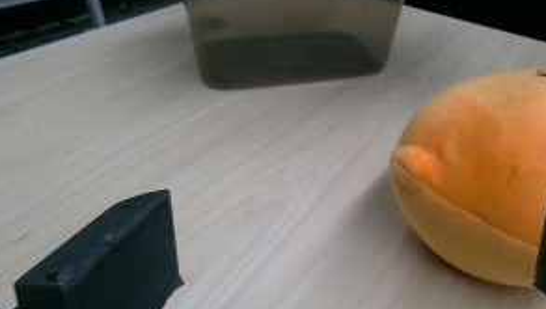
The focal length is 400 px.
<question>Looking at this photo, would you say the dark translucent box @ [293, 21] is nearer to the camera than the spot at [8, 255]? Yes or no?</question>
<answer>No</answer>
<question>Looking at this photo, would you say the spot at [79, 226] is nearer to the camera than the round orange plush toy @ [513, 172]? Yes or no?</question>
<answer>No</answer>
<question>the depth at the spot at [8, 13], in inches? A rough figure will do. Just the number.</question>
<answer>84</answer>
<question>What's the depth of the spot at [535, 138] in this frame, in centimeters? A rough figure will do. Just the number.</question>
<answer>18</answer>
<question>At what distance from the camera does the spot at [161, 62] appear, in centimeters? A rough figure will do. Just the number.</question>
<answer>45</answer>
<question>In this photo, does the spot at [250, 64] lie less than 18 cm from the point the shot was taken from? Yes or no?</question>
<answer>No</answer>
